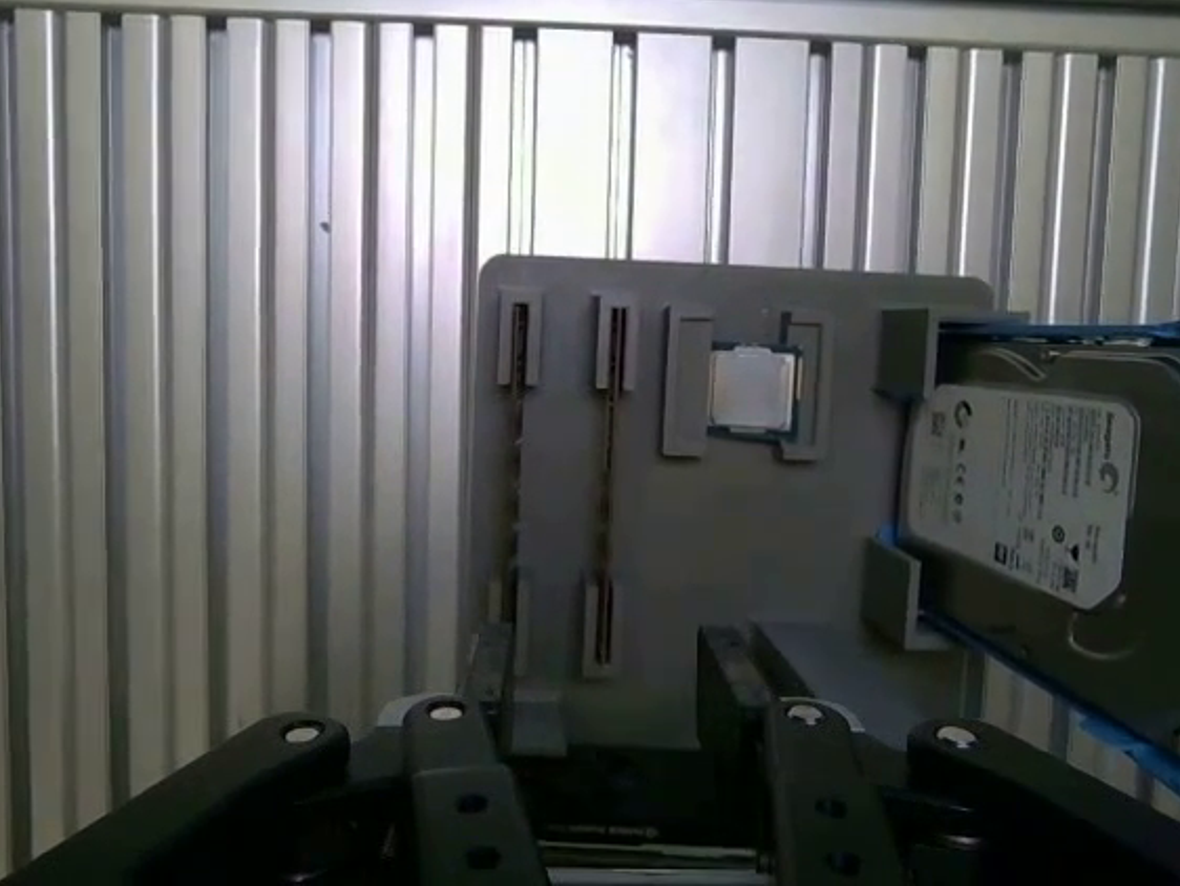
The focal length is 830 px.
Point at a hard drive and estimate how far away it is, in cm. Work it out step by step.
Location: (1061, 460)
Opposite edges: (1058, 343), (1058, 689)
Size in the image = 689 − 343 = 346 px
True size ≈ 10.1 cm
Depth = focal length × true size ÷ size in the image = 830 × 10.1 ÷ 346 = 24.2 cm
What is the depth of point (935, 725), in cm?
11.0
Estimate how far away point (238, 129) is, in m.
0.320
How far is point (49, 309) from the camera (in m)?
0.322
